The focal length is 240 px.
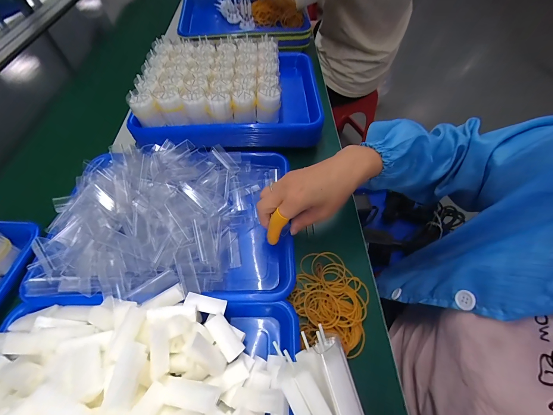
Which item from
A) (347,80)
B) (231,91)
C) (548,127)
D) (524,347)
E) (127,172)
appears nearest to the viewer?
(524,347)

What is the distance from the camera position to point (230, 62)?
1.476ft

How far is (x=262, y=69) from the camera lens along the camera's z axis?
44.0cm

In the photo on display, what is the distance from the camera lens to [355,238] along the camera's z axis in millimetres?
389

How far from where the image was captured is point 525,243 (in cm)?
22.6

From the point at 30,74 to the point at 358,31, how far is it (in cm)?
180.6

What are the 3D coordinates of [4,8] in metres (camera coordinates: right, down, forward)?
(-1.340, -0.982, 1.205)

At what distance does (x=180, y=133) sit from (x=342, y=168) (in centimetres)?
28.1

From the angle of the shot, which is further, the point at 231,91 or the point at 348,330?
the point at 231,91

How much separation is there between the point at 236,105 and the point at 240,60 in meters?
0.12

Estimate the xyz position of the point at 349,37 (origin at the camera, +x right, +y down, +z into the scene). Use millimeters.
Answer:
(245, -575, 827)

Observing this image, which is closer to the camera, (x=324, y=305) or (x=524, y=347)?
(x=524, y=347)

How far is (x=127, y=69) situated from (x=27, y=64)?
0.65 m

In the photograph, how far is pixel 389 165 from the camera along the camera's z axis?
29.5 centimetres

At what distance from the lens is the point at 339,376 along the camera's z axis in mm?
162

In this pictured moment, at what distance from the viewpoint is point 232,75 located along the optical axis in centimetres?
43.7

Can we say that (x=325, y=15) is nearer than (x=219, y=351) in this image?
No

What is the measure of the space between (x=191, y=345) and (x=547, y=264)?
1.033ft

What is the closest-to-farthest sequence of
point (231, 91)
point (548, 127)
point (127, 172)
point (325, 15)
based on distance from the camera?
1. point (548, 127)
2. point (127, 172)
3. point (231, 91)
4. point (325, 15)

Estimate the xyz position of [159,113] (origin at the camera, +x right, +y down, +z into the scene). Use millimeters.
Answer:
(-193, -155, 405)

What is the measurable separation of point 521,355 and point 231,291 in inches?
11.20

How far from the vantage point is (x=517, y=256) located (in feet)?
0.74

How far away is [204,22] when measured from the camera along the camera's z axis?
0.74m
